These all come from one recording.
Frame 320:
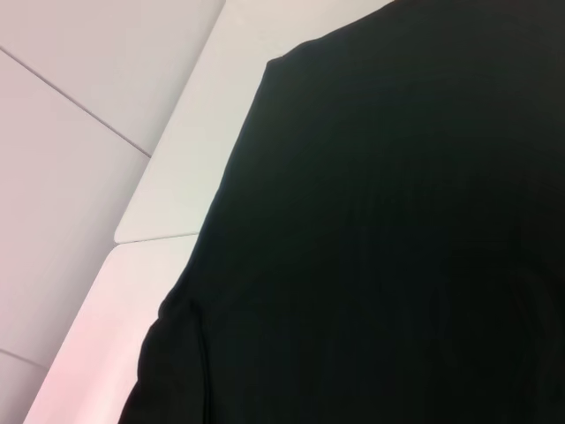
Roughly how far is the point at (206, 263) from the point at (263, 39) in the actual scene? 423 millimetres
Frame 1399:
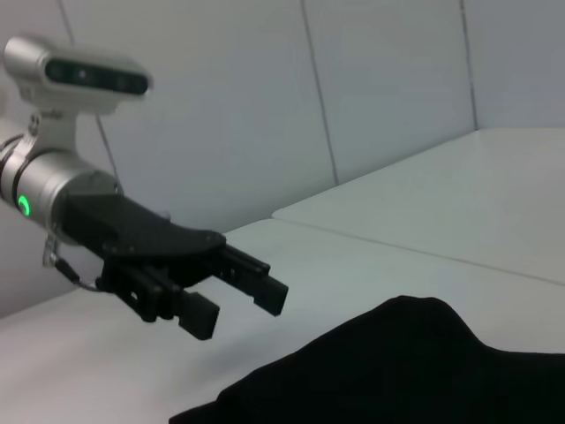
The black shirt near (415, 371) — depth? 396 millimetres
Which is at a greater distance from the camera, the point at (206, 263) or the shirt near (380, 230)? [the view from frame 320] The point at (206, 263)
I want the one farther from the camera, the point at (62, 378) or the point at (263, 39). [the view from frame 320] The point at (263, 39)
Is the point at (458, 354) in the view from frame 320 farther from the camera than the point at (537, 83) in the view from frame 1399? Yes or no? No
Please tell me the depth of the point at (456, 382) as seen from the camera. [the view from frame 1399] 377 millimetres
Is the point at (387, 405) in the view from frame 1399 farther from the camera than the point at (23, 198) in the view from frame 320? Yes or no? No
